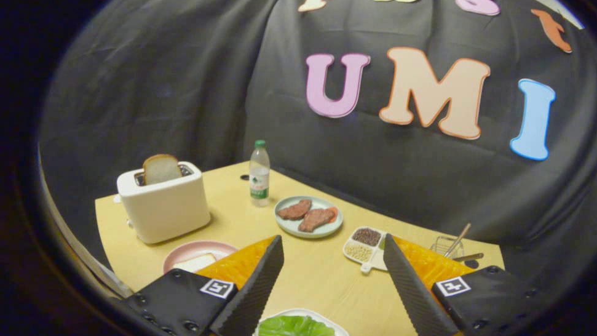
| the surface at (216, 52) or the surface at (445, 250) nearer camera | surface at (445, 250) |
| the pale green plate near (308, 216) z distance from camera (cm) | 59.2 |
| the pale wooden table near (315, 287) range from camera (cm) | 36.3 |
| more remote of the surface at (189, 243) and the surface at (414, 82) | surface at (414, 82) |
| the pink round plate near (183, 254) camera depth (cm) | 36.2 |
